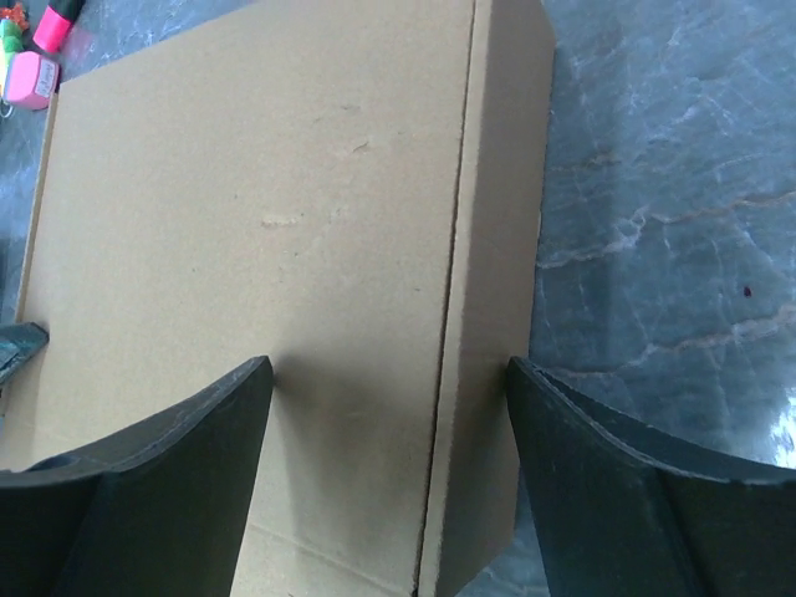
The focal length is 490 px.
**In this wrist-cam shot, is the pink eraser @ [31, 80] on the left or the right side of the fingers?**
Left

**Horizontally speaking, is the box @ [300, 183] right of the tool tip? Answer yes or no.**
No

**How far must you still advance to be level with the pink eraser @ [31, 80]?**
31.7 cm

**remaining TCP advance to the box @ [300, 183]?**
4.7 cm

